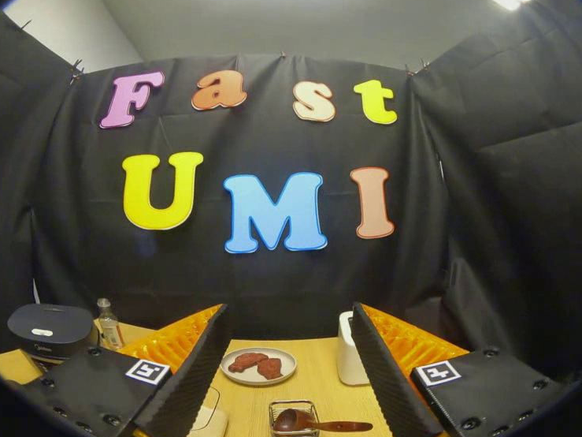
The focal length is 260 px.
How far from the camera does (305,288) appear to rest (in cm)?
85.7

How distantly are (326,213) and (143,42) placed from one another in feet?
9.475

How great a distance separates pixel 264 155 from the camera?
903 mm

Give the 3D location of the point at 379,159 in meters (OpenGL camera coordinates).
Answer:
(0.364, 0.267, -0.959)

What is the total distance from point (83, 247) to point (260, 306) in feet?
2.474

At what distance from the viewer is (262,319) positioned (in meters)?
0.827

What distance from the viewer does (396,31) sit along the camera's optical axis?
1487mm

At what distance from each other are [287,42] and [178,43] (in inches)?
47.03

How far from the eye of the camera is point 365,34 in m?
1.600

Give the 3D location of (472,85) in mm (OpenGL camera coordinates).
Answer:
(786, 626, -719)

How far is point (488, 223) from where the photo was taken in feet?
2.345

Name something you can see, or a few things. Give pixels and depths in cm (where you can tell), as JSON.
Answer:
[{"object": "white square pot", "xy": [348, 359], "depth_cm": 45.2}, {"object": "dark rice cooker", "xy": [50, 326]}, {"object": "flat white dish", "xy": [205, 430]}, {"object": "small bottle", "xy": [107, 323], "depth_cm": 53.1}, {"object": "plate", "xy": [259, 366], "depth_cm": 56.9}]

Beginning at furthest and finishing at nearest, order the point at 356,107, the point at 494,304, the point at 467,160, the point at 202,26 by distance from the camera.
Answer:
the point at 202,26, the point at 356,107, the point at 467,160, the point at 494,304

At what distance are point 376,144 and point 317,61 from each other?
0.578 m

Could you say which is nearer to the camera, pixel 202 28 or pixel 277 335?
pixel 277 335

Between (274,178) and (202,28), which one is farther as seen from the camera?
(202,28)

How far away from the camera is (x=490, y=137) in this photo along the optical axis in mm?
676

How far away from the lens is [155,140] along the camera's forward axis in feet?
2.794
